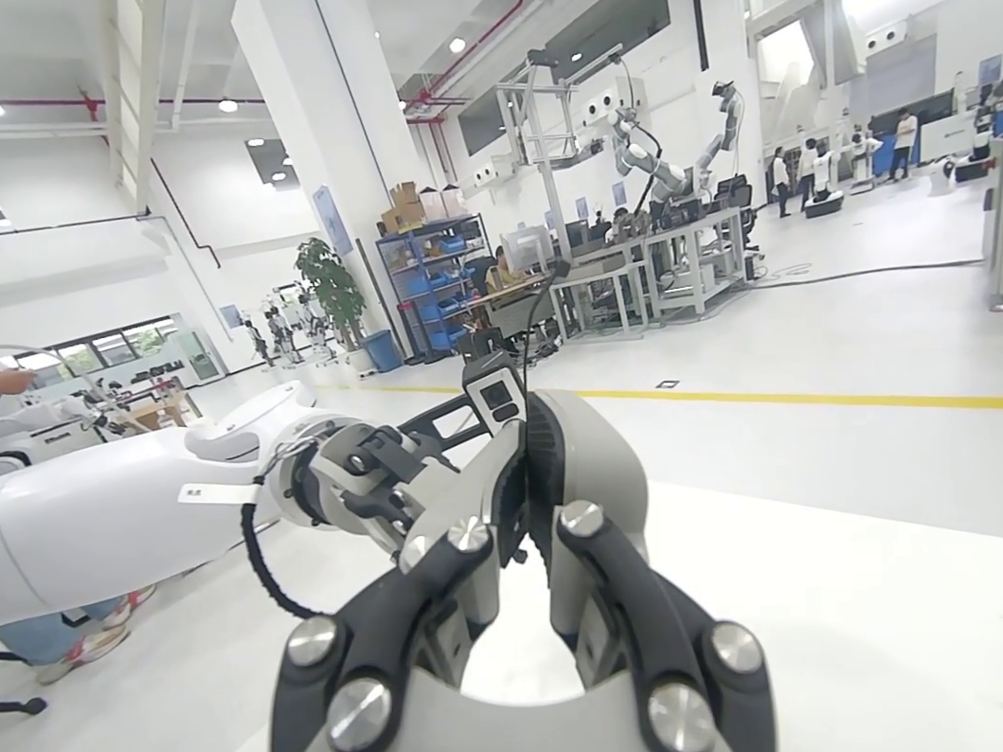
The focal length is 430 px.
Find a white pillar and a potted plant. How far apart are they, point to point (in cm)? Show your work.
White pillar: pixel (304, 27), depth ≈ 412.4 cm
Potted plant: pixel (321, 267), depth ≈ 507.2 cm
Offset in the image plane ≈ 201.7 cm
Depth offset = 507.2 - 412.4 = 94.8 cm
Distance = √(offset in the image plane² + depth offset²) = √(201.7² + 94.8²) = 222.9 cm
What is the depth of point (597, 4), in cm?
558.6
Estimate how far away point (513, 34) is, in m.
6.030
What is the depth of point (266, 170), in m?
6.180
